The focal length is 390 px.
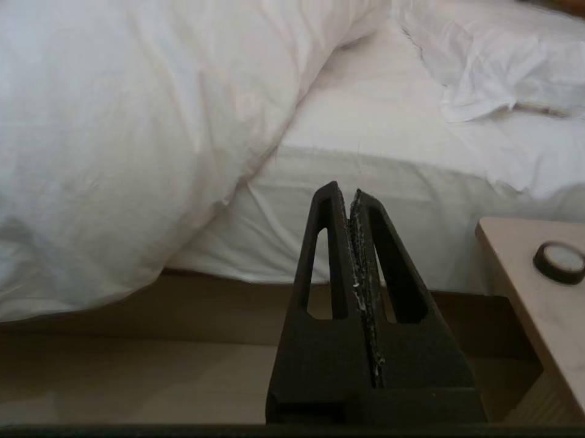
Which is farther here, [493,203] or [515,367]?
[515,367]

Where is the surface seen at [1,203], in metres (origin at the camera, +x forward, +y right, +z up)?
(0.364, -0.256, 0.014)

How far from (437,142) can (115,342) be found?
0.795m

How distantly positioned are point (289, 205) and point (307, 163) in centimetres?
6.7

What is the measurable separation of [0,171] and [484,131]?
58.1cm

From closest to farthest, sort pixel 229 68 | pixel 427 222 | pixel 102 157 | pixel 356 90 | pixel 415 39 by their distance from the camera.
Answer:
pixel 102 157 < pixel 229 68 < pixel 427 222 < pixel 356 90 < pixel 415 39

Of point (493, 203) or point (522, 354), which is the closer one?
point (493, 203)

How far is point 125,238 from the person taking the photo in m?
0.453

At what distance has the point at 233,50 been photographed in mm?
508

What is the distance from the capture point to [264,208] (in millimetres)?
569

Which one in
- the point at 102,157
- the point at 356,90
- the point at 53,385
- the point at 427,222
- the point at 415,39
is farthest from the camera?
the point at 415,39

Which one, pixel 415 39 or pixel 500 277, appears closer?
pixel 500 277

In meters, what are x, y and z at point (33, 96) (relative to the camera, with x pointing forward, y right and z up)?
(0.374, -0.235, 0.112)

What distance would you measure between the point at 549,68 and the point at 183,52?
1.754ft

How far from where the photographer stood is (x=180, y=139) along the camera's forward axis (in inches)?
17.91

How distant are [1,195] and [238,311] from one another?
515mm

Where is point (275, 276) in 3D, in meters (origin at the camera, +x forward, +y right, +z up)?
(0.636, -0.026, -0.092)

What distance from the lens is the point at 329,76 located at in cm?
69.8

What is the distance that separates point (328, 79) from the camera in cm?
68.6

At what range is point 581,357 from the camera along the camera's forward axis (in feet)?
1.142

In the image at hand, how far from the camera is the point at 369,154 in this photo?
1.737 ft

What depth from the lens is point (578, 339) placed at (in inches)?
14.35

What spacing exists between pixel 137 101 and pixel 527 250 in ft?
1.572
